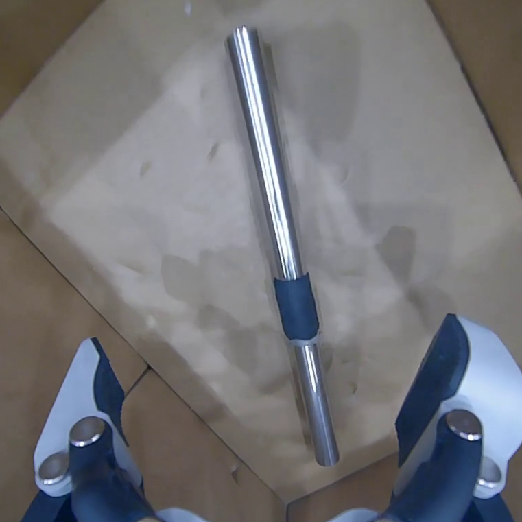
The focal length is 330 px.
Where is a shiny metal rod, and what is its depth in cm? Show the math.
Position in the image: (275, 216)
Opposite edges: (243, 26), (328, 466)
Size in pixels = sqrt((328 - 243)^2 + (466 - 26)^2) = 448 px
Real size: about 22.6 cm
Distance from the camera = focal length * real size / size in pixels = 330 * 22.6 / 448 = 16.6 cm
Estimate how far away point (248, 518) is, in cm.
19.9
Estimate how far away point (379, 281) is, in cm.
17.6
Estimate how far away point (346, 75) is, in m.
0.143
